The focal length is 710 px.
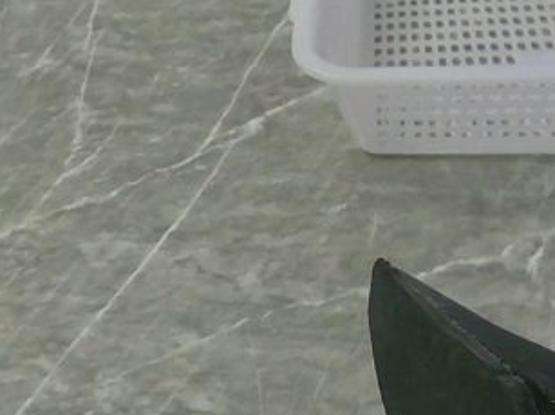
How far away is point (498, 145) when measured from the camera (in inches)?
18.76

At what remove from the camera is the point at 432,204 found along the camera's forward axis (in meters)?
0.475

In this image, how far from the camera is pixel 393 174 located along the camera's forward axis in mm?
496

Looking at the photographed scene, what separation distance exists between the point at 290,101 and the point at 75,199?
0.592ft

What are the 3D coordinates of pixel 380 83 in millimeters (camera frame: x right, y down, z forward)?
(56, -69, 402)

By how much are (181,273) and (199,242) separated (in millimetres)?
27

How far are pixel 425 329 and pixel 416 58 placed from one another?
47.4 centimetres

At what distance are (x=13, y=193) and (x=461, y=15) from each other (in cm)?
38.3

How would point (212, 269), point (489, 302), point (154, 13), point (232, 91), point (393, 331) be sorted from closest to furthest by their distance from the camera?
point (393, 331)
point (489, 302)
point (212, 269)
point (232, 91)
point (154, 13)

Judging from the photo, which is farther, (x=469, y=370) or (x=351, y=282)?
(x=351, y=282)

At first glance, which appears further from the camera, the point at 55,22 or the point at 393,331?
the point at 55,22

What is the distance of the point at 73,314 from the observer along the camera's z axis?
0.446 m

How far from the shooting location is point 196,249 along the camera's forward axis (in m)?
0.470

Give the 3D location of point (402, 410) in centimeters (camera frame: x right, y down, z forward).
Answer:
(2.2, 3.6, 12.9)

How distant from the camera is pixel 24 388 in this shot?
1.361 ft

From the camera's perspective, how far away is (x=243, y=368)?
1.355ft

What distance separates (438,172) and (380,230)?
0.204 ft

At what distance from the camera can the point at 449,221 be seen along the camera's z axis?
0.467 meters

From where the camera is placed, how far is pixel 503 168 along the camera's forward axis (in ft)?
1.604

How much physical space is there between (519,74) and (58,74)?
0.388 meters

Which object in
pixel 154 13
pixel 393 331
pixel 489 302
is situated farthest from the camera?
pixel 154 13

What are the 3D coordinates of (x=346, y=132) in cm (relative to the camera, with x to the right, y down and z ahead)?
(4.8, -5.5, 52.5)

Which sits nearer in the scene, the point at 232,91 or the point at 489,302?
the point at 489,302
